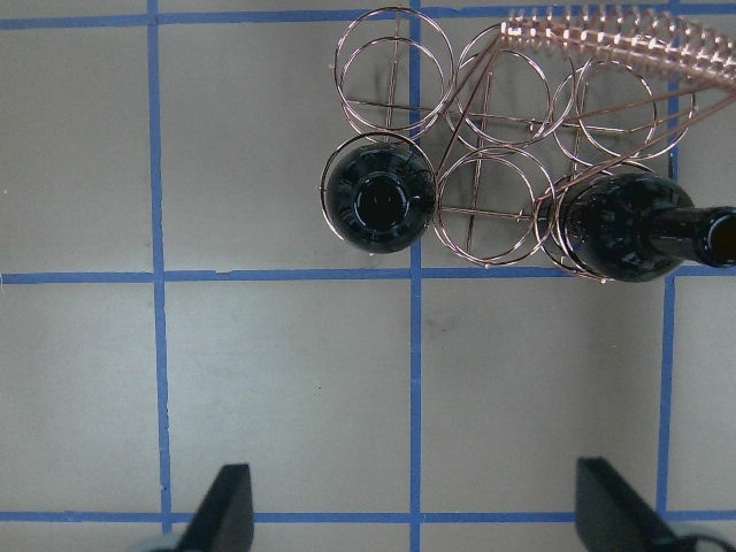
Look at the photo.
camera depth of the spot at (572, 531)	515 millimeters
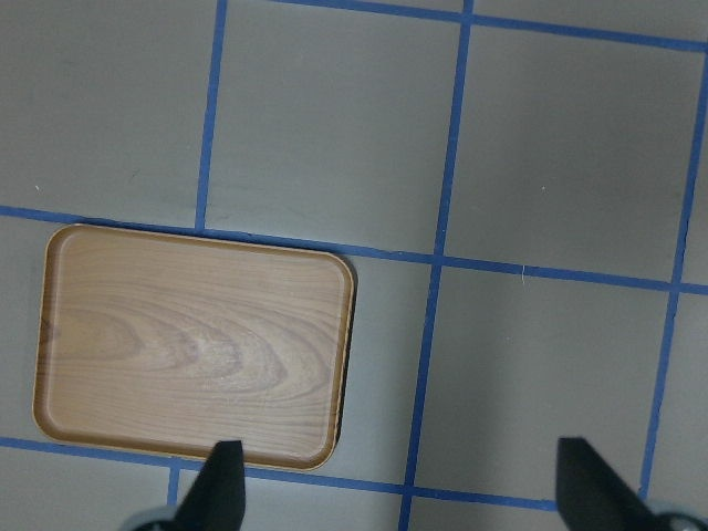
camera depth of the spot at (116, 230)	518 millimeters
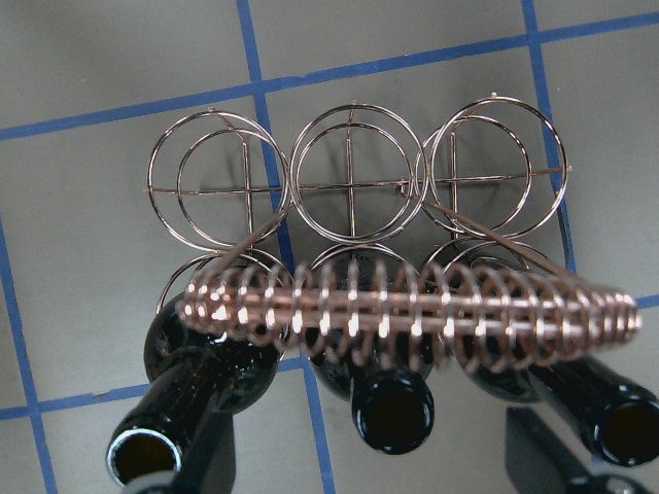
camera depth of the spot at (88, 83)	399 millimeters
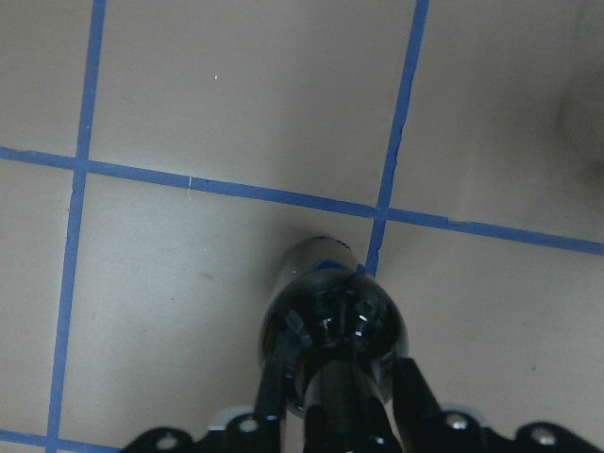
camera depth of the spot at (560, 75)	339 millimeters
